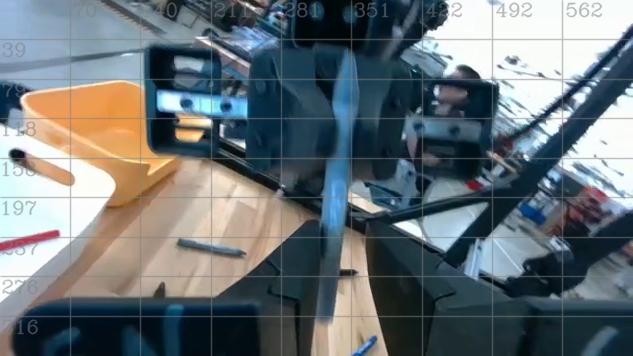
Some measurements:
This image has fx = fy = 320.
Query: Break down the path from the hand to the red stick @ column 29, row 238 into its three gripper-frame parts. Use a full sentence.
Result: For the jaws to reach the red stick @ column 29, row 238, they need to travel 0.272 m left, 0.092 m down and 0.154 m forward.
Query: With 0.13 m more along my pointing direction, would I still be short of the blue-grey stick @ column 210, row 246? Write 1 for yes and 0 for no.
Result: 1
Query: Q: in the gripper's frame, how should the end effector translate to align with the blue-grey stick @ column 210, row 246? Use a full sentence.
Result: To face the blue-grey stick @ column 210, row 246 head-on, the hand should translate 0.149 m left and 0.162 m down.
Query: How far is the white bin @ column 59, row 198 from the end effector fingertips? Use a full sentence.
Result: Distance from the claw tips to the white bin @ column 59, row 198 is estimated at 0.318 m.
